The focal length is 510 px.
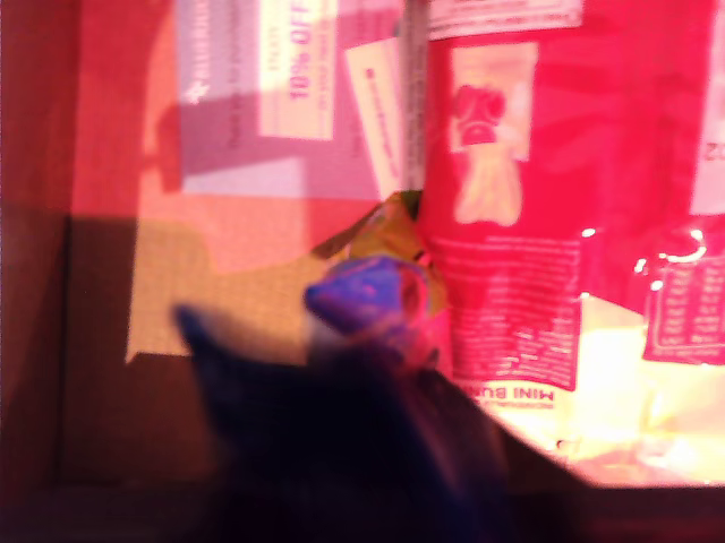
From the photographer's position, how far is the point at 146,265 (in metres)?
0.149

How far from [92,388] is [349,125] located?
4.34 inches

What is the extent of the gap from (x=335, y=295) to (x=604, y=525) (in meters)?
0.072

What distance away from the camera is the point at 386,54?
5.73 inches

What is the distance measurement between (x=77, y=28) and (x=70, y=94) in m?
0.016

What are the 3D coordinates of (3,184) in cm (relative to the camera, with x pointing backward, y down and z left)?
(-11.7, -2.1, 8.3)

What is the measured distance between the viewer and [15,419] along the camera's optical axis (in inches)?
5.18

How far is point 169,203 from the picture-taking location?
146 mm

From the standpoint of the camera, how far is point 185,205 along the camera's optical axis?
147mm

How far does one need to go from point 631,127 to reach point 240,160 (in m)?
0.101

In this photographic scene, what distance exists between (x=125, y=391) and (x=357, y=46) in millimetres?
123

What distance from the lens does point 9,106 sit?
0.115m

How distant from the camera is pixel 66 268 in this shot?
14.6 centimetres

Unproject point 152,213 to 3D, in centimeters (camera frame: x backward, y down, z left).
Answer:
(-14.6, -1.8, 6.2)

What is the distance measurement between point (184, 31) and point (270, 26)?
2.3 centimetres

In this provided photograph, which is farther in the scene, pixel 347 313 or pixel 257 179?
pixel 257 179

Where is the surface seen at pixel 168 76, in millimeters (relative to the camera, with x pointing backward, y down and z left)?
(-138, -54, 54)

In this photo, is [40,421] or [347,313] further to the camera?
[40,421]

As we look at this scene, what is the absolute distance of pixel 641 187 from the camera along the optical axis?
120 mm

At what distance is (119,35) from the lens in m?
0.134

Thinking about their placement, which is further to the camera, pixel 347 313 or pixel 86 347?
pixel 86 347
